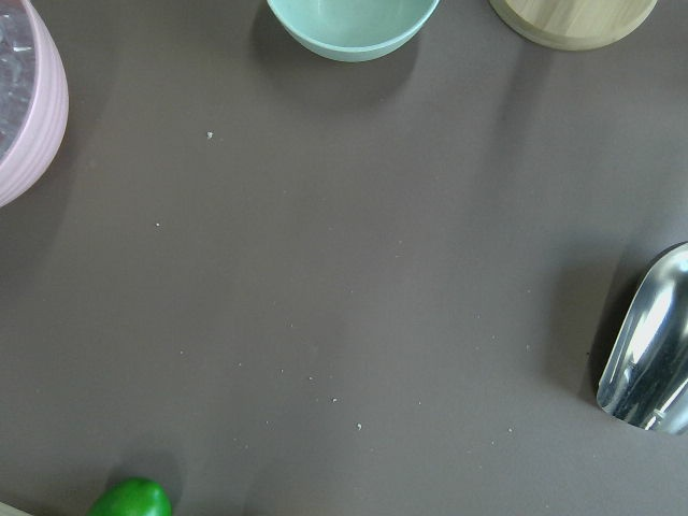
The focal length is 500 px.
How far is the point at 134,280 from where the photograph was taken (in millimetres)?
390

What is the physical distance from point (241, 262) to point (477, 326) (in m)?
0.190

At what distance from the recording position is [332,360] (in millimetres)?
383

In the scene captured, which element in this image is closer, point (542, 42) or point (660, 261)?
point (660, 261)

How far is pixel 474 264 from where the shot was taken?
15.26 inches

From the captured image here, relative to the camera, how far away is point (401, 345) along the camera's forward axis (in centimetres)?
38.3

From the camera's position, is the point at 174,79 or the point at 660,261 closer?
the point at 660,261

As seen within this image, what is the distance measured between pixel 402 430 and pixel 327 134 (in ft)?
0.780

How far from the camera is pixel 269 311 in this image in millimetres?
386

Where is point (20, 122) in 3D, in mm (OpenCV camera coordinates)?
(-213, -88, 325)

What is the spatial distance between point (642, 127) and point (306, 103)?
268mm

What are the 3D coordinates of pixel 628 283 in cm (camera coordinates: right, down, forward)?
(22.0, 2.1, 38.5)

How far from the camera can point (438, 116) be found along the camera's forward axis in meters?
0.398

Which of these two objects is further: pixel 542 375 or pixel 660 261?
pixel 542 375

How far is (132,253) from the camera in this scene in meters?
0.392

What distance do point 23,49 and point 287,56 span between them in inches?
7.36

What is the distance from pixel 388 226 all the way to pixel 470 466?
0.192 meters

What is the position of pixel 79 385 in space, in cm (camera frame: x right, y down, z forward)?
(-20.6, 10.0, 38.3)

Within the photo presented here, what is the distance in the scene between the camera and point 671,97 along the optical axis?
15.63 inches

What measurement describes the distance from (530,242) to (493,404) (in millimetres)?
128

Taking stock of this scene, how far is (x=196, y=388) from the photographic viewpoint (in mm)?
382
